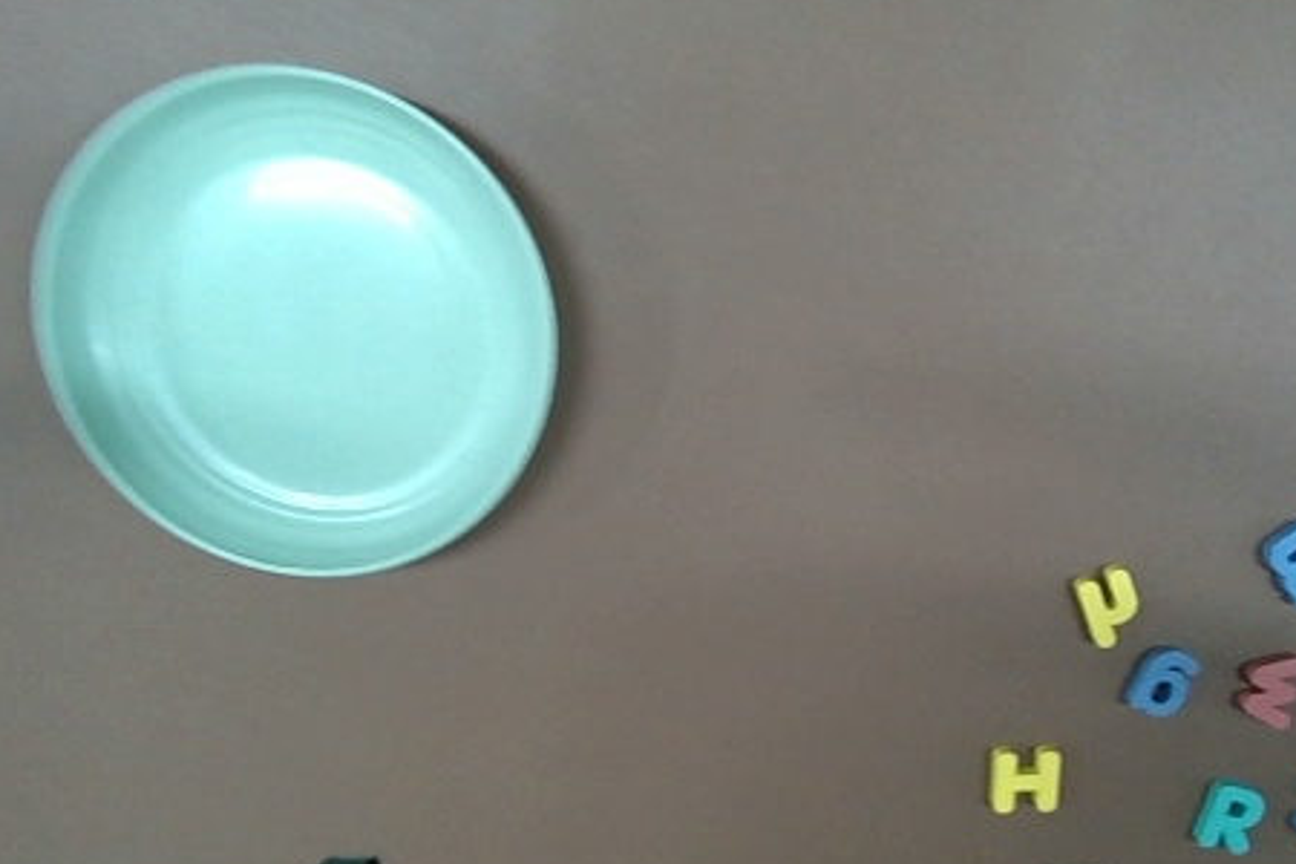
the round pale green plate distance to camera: 17.8 inches.
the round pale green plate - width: 7.9 inches.
